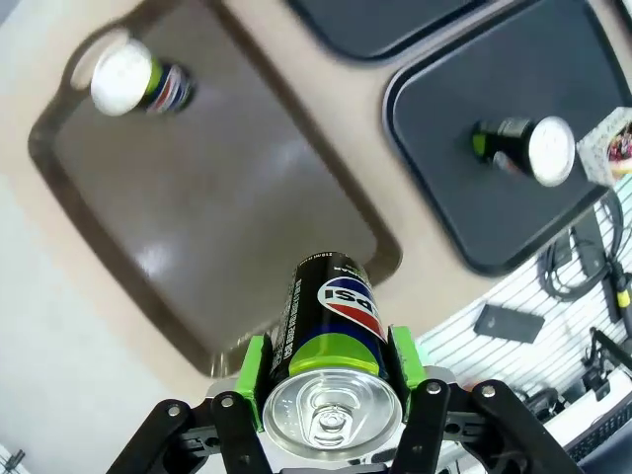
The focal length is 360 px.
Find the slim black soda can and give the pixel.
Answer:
(332, 310)

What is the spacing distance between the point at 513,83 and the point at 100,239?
508 millimetres

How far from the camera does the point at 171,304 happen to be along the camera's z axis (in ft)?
1.347

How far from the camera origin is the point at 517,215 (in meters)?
0.380

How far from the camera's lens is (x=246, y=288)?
403 mm

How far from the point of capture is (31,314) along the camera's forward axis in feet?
1.397

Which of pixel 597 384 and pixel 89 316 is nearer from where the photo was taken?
pixel 89 316

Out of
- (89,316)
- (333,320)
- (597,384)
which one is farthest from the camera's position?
(597,384)

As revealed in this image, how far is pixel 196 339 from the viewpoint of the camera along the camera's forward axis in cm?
42.4

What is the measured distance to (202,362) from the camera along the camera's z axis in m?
0.418

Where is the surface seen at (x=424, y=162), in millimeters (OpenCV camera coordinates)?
(115, -84, 361)

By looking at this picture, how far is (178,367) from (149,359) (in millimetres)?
43

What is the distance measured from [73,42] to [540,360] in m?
0.980

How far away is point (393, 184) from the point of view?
0.369 metres

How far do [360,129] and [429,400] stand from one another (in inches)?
11.80

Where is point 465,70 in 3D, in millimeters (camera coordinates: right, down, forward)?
(160, -182, 329)

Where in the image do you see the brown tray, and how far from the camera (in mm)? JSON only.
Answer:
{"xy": [247, 217], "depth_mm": 376}

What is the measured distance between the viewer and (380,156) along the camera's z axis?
0.360 m
